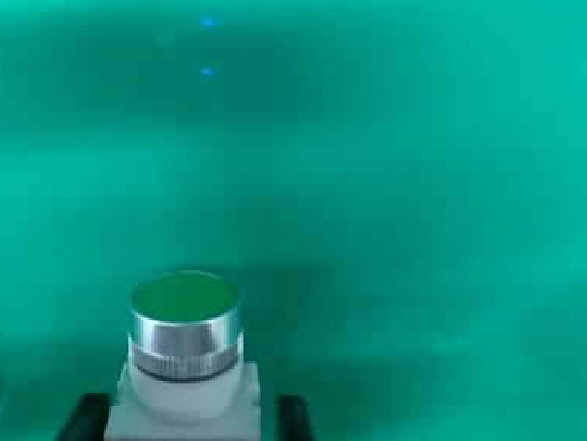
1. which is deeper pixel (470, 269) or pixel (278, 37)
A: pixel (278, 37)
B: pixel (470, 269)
B
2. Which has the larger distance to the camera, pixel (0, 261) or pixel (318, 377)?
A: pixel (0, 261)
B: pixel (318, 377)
B
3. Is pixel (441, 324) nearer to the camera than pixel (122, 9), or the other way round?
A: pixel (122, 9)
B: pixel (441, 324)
A
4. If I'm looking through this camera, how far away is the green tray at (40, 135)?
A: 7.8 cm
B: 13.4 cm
B
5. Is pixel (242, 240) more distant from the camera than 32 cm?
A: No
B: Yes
A
